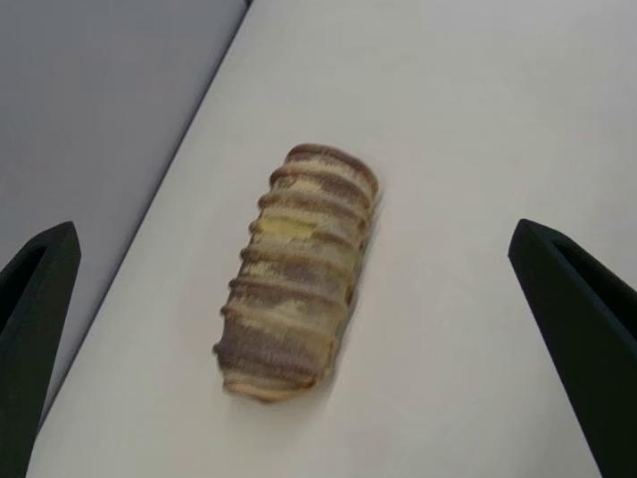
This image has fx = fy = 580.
What's the depth of the loaf in this frame? Answer in centimeters.

Looking through the camera, the loaf is about 30.4 centimeters away.

Report the longest visible dimension of the loaf. Answer in centimeters.

The object referred to as the loaf is roughly 14.6 centimeters long.

For a 11 centimeters opening, is the loaf narrow enough? Write 1 for yes and 0 for no.

1

